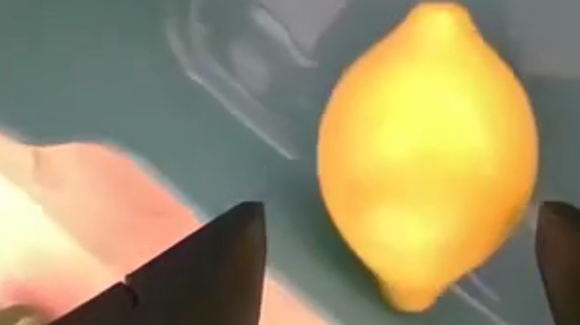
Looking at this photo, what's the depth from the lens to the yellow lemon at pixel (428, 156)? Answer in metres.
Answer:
About 0.117 m.
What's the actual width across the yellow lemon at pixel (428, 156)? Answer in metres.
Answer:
About 0.047 m.
